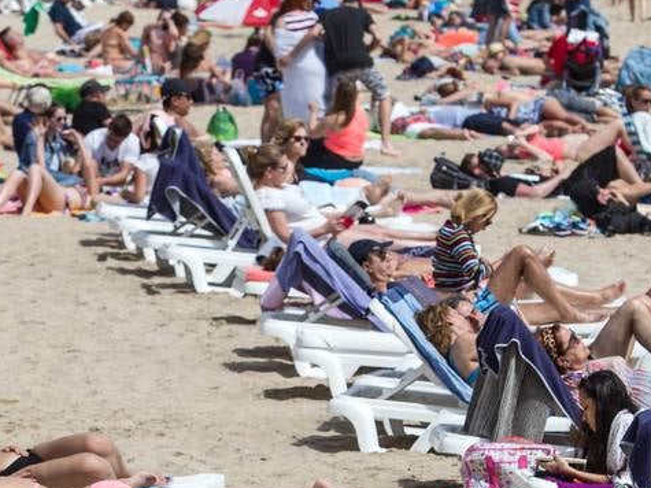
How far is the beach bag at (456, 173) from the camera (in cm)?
3162.5
